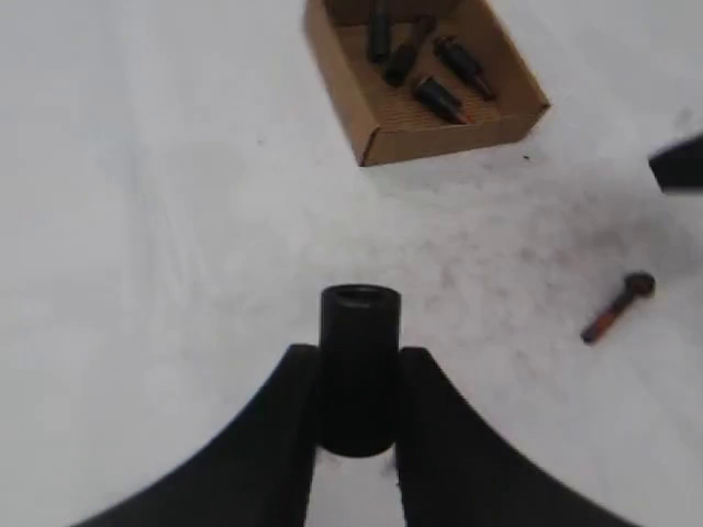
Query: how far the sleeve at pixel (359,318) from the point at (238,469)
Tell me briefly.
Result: Just about 4.1 cm.
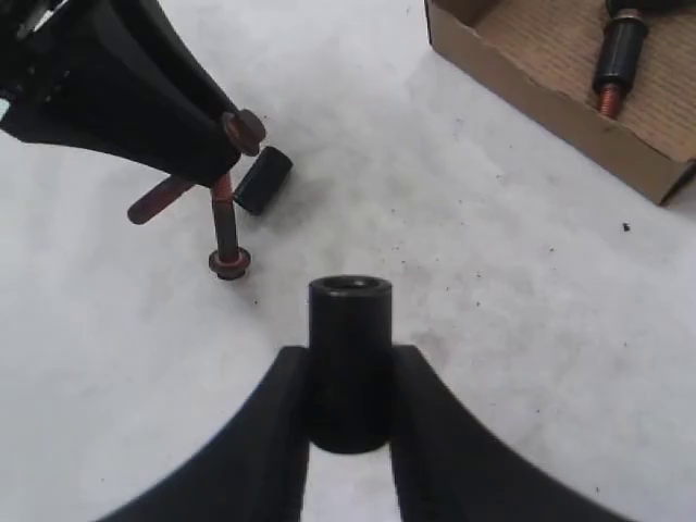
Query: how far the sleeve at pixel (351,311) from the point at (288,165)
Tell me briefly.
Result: Just about 19.0 cm.
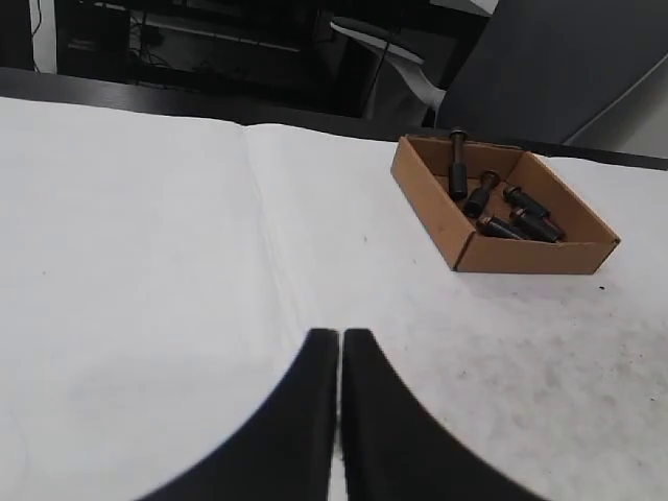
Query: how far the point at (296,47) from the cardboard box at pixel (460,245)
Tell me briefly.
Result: Just about 261.2 cm.
